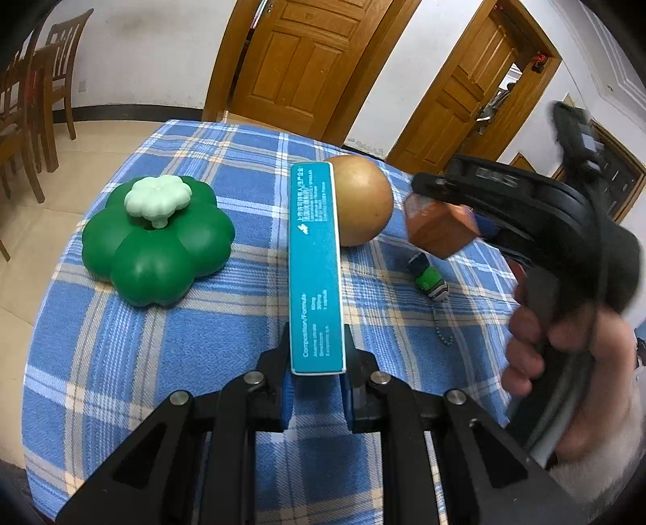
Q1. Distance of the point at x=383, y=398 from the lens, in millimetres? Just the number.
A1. 67

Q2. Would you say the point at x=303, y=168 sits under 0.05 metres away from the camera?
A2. no

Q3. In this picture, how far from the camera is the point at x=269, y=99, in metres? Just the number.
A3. 1.510

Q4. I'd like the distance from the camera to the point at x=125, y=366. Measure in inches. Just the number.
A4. 3.2

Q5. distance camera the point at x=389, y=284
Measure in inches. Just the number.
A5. 7.2

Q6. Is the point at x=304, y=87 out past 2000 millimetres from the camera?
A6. no

